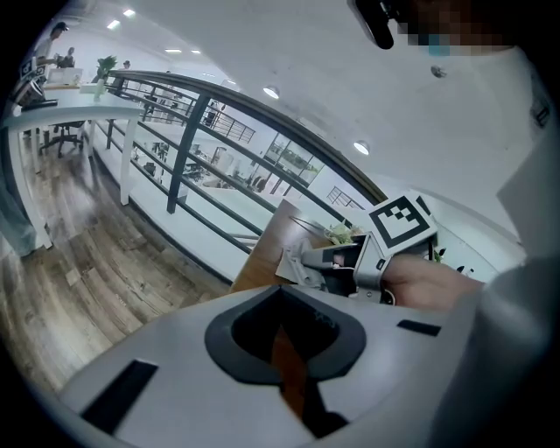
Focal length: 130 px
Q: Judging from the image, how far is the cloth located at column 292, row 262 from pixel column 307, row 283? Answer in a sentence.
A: Measured in 3D, the distance from the cloth located at column 292, row 262 to pixel column 307, row 283 is 4.8 centimeters.
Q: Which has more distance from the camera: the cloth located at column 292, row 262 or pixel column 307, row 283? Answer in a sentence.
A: Of pixel column 307, row 283 and the cloth located at column 292, row 262, the camera is farther from the cloth located at column 292, row 262.
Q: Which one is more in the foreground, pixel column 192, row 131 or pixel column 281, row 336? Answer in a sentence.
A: Between pixel column 281, row 336 and pixel column 192, row 131, the nearer to the camera turns out to be pixel column 281, row 336.
